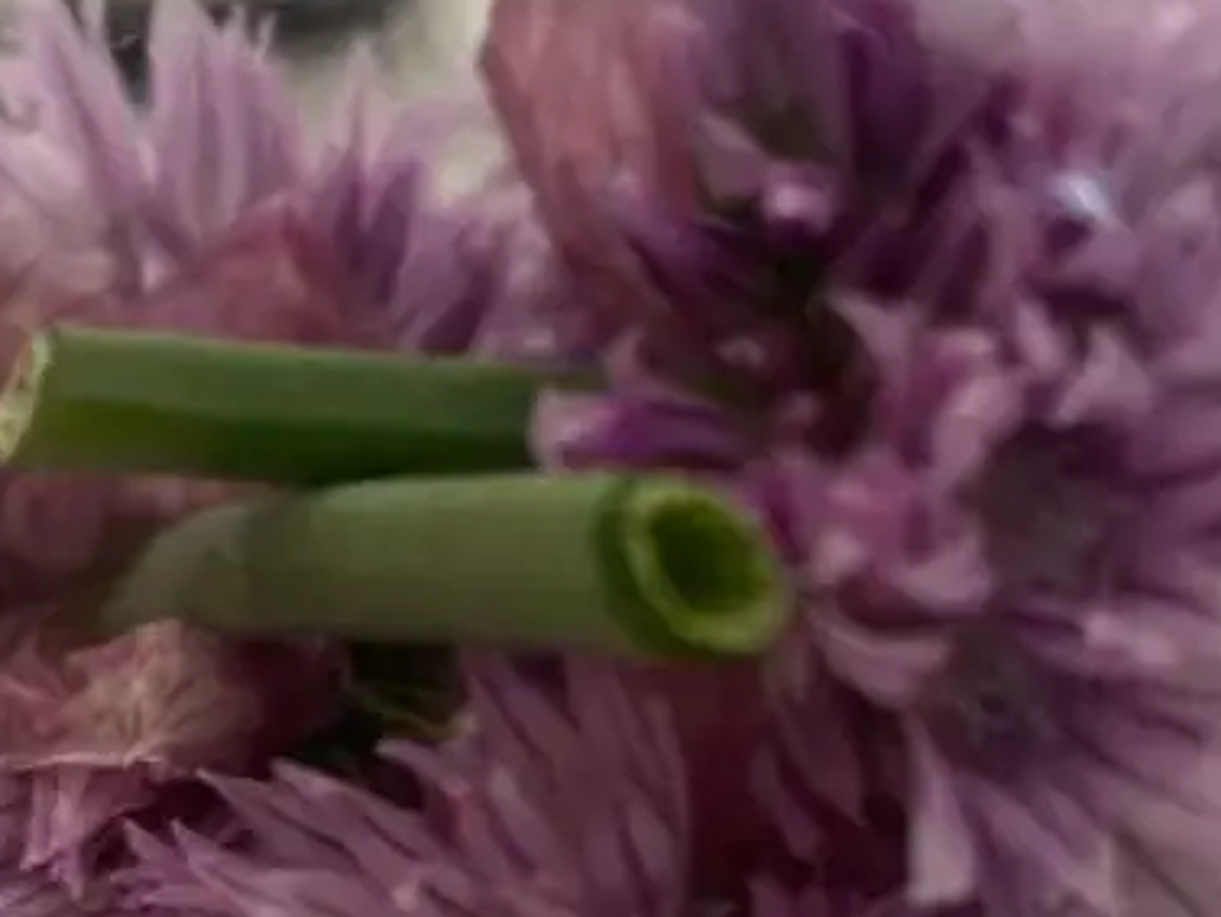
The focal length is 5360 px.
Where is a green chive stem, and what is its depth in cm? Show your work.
Position in the image: (474, 568)
Endpoints: (131, 568), (778, 568)
Size in pixels = 778 − 131 = 647 px
Actual size ≈ 1.9 cm
Depth = focal length × actual size / size in pixels = 5360 × 1.9 / 647 = 15.7 cm
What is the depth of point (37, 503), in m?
0.176
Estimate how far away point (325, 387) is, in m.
0.167
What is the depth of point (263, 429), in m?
0.166
